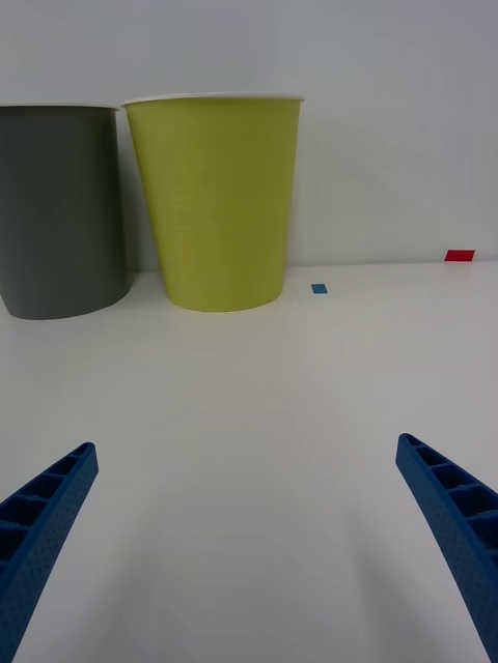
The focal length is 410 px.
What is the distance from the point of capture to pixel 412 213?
62.8 cm

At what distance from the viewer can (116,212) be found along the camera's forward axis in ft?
1.67

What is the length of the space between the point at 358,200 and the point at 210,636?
22.99 inches

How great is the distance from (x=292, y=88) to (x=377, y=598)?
1.902ft

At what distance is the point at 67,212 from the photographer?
448 mm

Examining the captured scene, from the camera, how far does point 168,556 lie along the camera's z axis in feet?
0.69

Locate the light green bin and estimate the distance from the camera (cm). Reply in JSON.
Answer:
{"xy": [218, 196], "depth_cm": 43.3}

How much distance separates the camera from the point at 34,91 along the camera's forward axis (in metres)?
0.54

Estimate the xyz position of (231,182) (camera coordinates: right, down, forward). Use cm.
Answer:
(-1.6, -15.8, 42.7)

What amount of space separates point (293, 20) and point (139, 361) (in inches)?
18.55

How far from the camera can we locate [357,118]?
56.6 cm

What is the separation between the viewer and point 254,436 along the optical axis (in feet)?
0.97

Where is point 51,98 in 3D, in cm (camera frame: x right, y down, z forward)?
(-26.5, -31.6, 54.4)

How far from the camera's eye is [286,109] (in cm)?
41.7

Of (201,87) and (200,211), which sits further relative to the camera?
(201,87)

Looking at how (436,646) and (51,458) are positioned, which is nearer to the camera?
(436,646)

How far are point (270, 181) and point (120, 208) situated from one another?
205 mm

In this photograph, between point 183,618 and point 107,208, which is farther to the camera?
point 107,208
